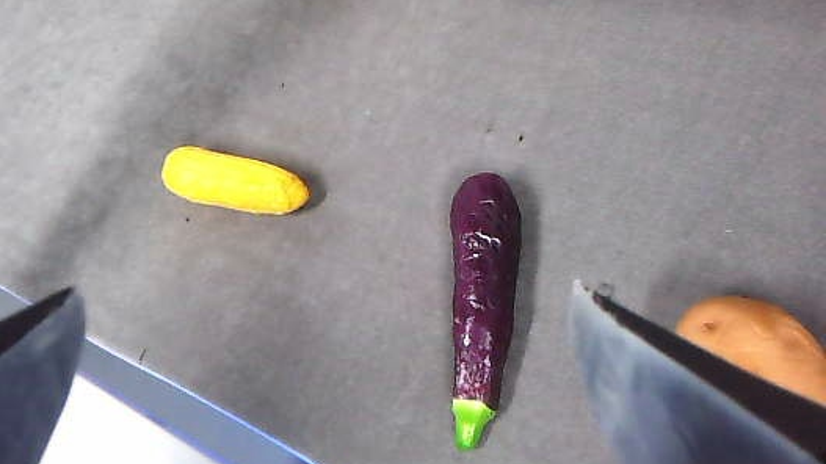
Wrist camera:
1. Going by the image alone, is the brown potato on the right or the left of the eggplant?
right
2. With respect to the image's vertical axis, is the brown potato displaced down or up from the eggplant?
down
